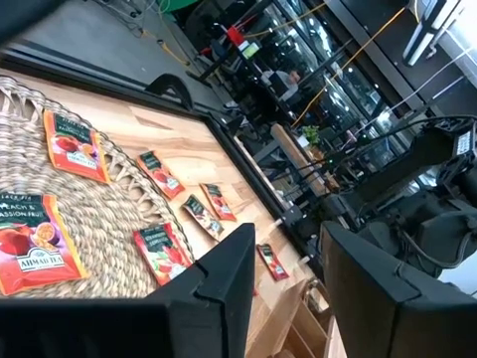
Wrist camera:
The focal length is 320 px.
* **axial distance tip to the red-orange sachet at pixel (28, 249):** 0.094 m
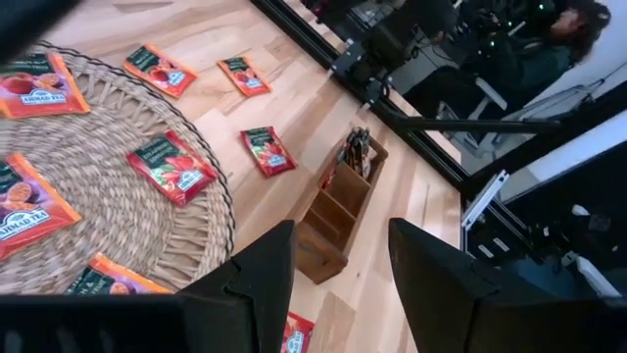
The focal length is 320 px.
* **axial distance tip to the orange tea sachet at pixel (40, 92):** 0.211 m
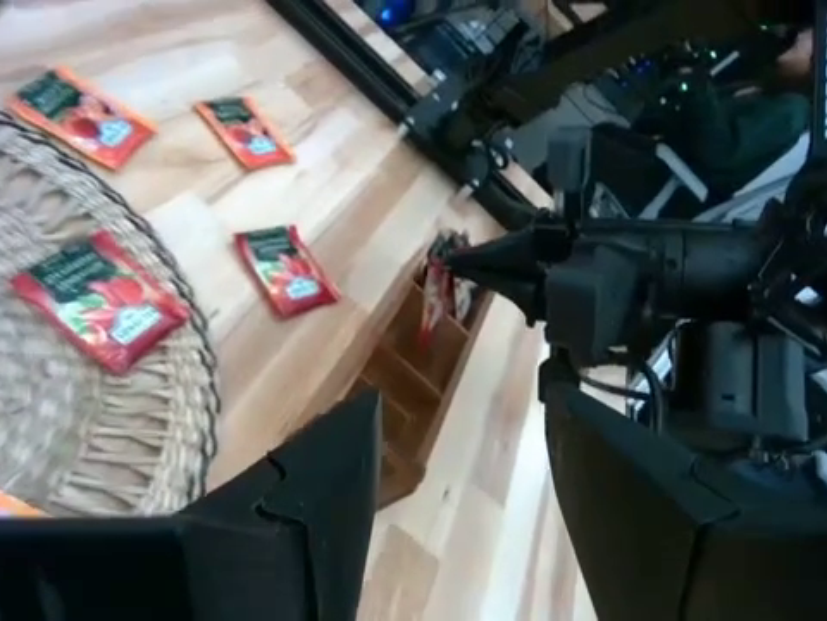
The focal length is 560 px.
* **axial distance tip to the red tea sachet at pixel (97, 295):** 0.205 m
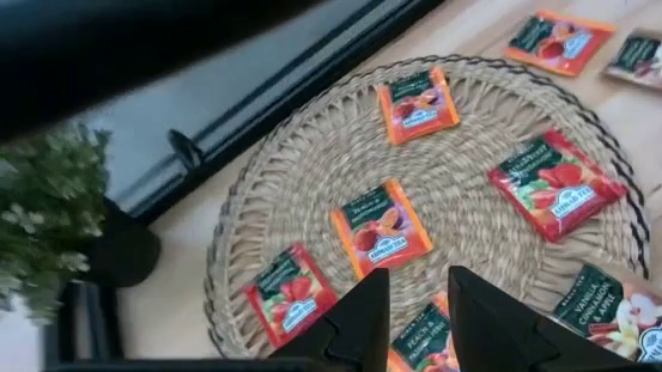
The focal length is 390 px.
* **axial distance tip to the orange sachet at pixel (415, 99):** 0.287 m
